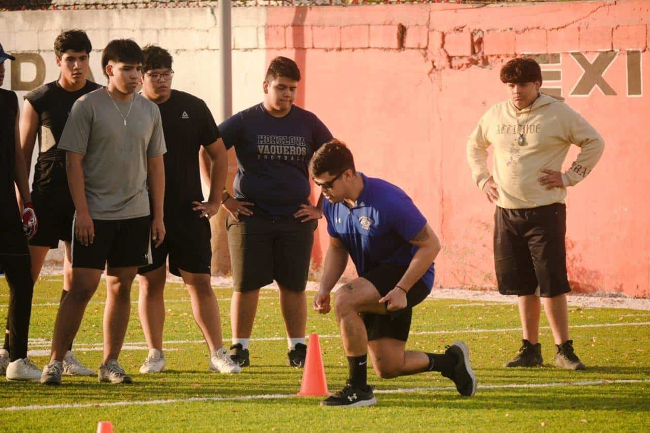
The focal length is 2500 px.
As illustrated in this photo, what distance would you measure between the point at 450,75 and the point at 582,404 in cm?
1501

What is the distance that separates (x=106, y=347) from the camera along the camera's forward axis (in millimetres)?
16016

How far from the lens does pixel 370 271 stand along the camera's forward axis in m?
14.8

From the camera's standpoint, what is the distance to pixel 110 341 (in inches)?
630

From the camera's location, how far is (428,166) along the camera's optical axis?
97.3ft

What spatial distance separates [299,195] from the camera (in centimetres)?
1864

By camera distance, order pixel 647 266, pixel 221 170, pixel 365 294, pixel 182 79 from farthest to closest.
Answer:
1. pixel 182 79
2. pixel 647 266
3. pixel 221 170
4. pixel 365 294

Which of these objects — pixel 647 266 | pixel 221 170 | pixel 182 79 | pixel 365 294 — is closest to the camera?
pixel 365 294

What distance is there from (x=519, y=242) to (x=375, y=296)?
13.5 feet

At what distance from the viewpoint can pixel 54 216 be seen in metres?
16.9

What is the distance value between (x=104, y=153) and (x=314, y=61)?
1550 centimetres

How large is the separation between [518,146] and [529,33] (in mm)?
9846

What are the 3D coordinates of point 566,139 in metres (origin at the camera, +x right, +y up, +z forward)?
(1.76, 0.56, 18.14)

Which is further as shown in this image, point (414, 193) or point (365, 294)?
point (414, 193)

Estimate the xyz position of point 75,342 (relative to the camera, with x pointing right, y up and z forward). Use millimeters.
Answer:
(-2022, -1024, 20266)

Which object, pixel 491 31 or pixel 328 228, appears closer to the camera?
pixel 328 228

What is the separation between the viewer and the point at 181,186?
17.5 m

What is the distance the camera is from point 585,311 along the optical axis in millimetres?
24641

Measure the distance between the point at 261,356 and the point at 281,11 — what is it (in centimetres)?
1291

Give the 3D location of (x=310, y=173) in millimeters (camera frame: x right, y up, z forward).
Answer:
(-83, 249, 14328)

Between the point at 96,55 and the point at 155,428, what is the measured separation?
69.8 ft

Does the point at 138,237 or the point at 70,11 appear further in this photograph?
the point at 70,11

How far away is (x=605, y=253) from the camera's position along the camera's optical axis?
89.6 feet
